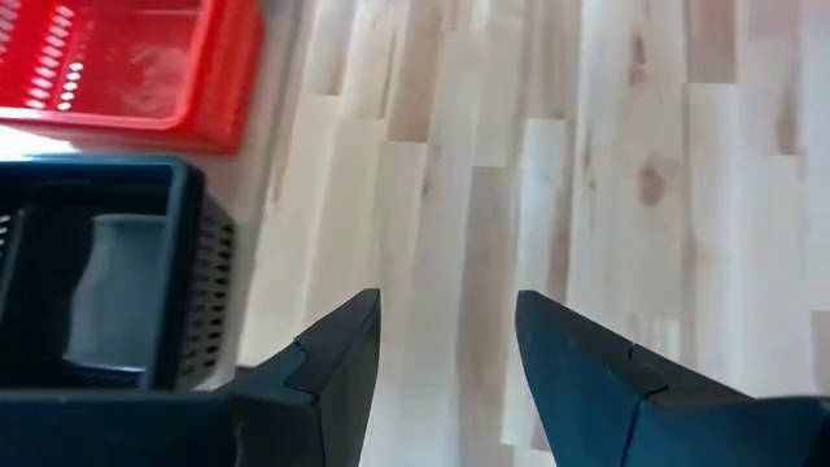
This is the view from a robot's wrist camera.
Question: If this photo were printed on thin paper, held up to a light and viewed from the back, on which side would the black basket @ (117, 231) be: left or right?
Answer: Right.

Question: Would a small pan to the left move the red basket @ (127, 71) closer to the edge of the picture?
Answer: No.

